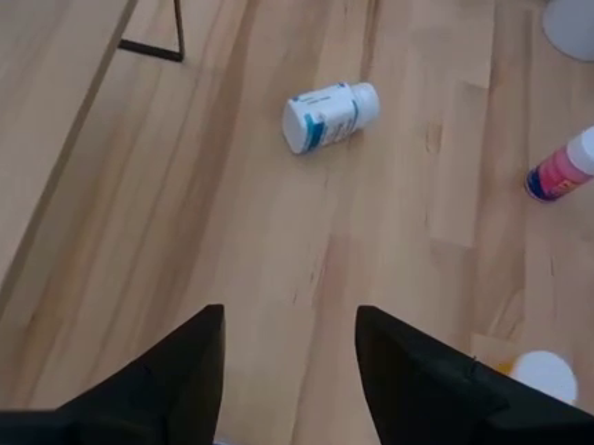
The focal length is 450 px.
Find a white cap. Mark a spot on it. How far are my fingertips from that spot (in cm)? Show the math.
Where the fingertips would meet: pixel (298, 330), depth ≈ 11.0 cm
White cap: pixel (543, 371), depth ≈ 31.6 cm
Forward = object depth − fingertip depth = 31.6 − 11.0 = 20.6 cm
Right of the fingertips ≈ 19.5 cm
Down from the fingertips ≈ 6.6 cm
Straight-line distance = √(forward² + right² + down²) = √(20.6² + 19.5² + 6.6²) = 29.1 cm
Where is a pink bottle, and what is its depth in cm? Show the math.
Location: (591, 156)
Opposite edges: (565, 147), (584, 182)
Size in the image = √((584 − 565)² + (182 − 147)²) = 40 px
Actual size ≈ 3.5 cm
Depth = focal length × actual size ÷ size in the image = 450 × 3.5 ÷ 40 = 39.4 cm
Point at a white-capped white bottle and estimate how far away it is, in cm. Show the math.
Location: (328, 112)
Opposite edges: (282, 130), (377, 97)
Size in the image = √((377 − 282)² + (130 − 97)²) = 101 px
Actual size ≈ 9.1 cm
Depth = focal length × actual size ÷ size in the image = 450 × 9.1 ÷ 101 = 40.5 cm
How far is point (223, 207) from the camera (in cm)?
41.0
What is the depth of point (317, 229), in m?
0.410
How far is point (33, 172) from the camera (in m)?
0.249
